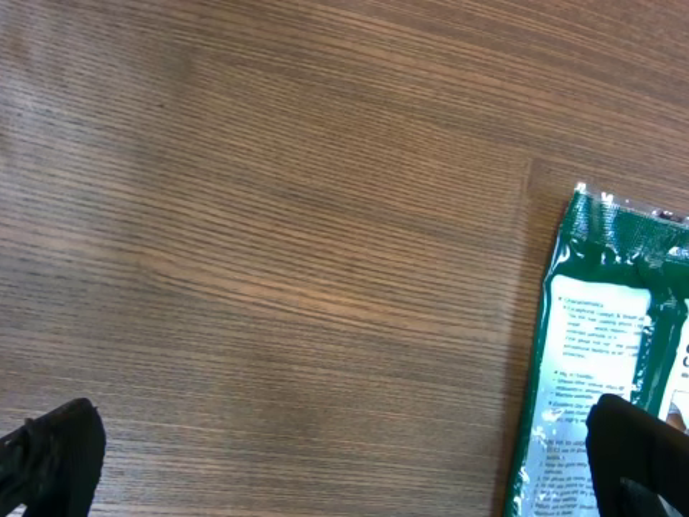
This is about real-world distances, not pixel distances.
<question>How far is the point at (20, 231) located from the point at (32, 38)?</question>
<answer>0.079 meters.</answer>
<question>Estimate depth: the point at (7, 109).</question>
<answer>0.185 meters.</answer>
<question>Estimate the camera's range to the point at (503, 257).</question>
<answer>0.229 meters.</answer>
<question>Between the point at (7, 109) and the point at (104, 371), how far is it?</question>
<answer>0.112 meters.</answer>
<question>What is the direct line distance between the point at (371, 167) and the point at (250, 52)?</question>
<answer>0.073 meters.</answer>
